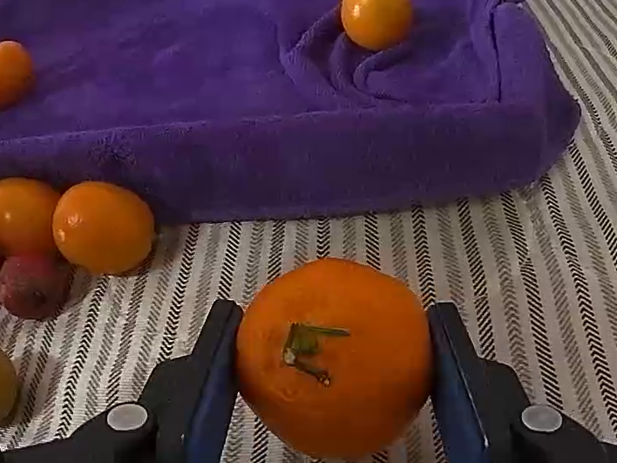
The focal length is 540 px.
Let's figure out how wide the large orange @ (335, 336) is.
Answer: 1.5 inches
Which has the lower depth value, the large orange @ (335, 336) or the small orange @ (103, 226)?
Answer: The large orange
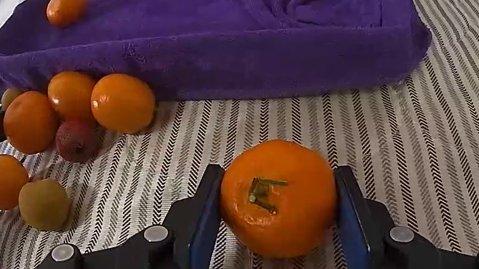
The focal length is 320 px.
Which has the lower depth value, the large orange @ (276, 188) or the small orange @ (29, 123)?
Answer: The large orange
